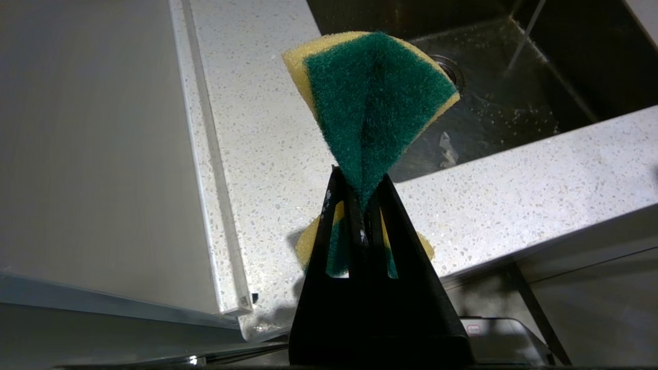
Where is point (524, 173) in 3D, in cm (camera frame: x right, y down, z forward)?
(19.8, -2.0, 32.8)

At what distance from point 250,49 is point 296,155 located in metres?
0.152

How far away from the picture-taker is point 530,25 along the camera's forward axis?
0.660 m

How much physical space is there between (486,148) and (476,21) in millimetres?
299

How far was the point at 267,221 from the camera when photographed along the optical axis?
0.303 metres

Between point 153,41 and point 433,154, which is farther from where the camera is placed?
point 433,154

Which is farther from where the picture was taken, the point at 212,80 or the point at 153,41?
the point at 212,80

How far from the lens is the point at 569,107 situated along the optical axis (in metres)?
0.620

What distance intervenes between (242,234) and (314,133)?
0.123 metres

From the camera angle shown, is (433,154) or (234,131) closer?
(234,131)

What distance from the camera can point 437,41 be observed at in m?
0.683

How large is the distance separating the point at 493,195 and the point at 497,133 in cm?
33.4

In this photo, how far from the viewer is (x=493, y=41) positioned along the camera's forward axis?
0.680m

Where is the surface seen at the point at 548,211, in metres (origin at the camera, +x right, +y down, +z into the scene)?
(0.212, 0.017, 0.312)

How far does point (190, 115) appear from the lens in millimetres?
291

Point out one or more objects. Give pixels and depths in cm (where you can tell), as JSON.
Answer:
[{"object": "worktop", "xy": [256, 154], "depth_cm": 32.7}, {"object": "folded sponge", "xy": [375, 103]}]

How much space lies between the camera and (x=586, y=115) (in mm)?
611

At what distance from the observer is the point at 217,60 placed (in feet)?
1.222
